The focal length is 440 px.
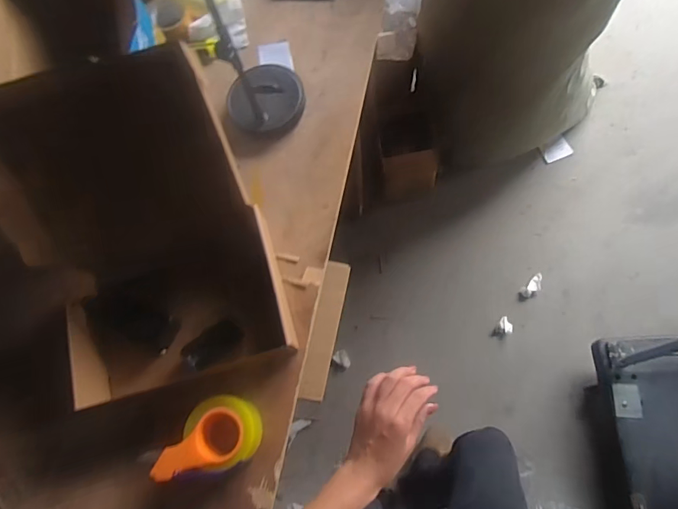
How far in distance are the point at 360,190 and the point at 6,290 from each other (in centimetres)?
101.3

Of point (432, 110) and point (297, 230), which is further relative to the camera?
point (432, 110)

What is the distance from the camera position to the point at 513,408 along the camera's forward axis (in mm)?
1412

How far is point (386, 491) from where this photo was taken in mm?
1318

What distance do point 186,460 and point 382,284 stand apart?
977 millimetres

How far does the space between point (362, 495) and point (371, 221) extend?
1.108 m

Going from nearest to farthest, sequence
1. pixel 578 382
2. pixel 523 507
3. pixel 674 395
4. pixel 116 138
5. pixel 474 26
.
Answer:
1. pixel 523 507
2. pixel 116 138
3. pixel 474 26
4. pixel 674 395
5. pixel 578 382

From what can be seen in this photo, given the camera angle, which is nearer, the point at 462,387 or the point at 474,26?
the point at 474,26

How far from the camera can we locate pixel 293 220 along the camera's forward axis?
0.860 metres

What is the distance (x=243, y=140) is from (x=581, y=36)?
983 millimetres

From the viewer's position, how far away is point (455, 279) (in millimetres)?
1551

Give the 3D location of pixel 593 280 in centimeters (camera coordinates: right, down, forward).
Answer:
(88.0, 9.1, 152.3)

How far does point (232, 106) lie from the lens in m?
0.927

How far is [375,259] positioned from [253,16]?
848 mm

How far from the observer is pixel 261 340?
2.846 feet

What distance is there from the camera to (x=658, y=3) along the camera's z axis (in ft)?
6.188

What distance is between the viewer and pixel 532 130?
1438 millimetres

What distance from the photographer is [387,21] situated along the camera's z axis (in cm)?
165.8

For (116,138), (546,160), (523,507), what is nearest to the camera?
(523,507)

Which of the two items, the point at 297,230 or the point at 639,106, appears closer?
the point at 297,230

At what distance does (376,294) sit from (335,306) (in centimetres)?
55.1

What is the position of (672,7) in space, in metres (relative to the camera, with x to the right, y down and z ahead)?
(1.433, -1.061, 1.890)

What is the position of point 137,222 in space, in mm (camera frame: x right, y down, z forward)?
(-396, -63, 864)
